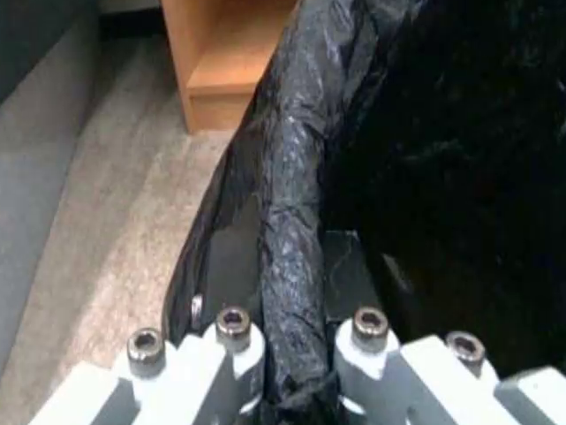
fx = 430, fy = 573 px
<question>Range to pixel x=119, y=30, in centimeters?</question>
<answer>93.6 centimeters</answer>
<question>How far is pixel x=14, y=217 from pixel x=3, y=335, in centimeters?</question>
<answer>10.4 centimeters</answer>
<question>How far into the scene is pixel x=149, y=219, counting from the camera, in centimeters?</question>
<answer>57.1 centimeters</answer>
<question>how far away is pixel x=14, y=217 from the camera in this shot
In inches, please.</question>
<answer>18.8 inches</answer>
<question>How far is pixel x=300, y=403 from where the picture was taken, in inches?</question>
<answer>3.6 inches</answer>
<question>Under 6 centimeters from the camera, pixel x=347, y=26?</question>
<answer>no</answer>
